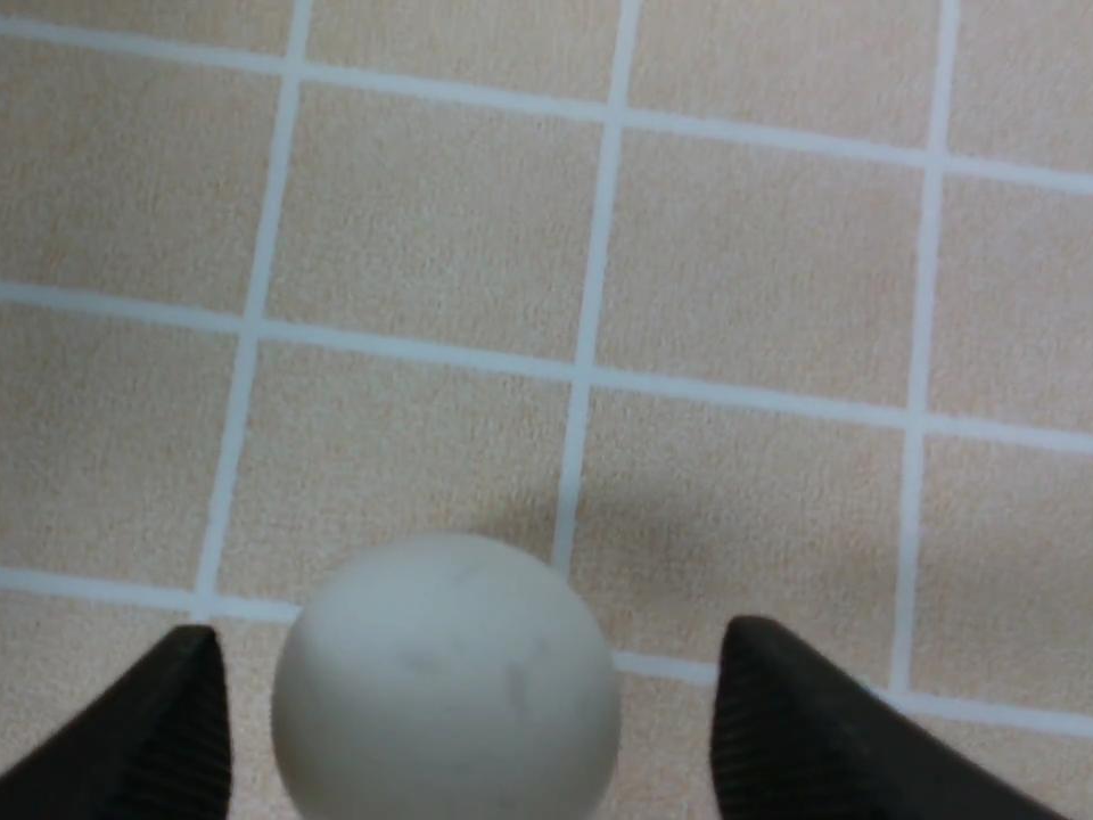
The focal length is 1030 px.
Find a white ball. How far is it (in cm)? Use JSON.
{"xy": [446, 702], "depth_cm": 10.2}
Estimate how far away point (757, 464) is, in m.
0.148
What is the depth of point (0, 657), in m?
0.139
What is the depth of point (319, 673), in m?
0.108
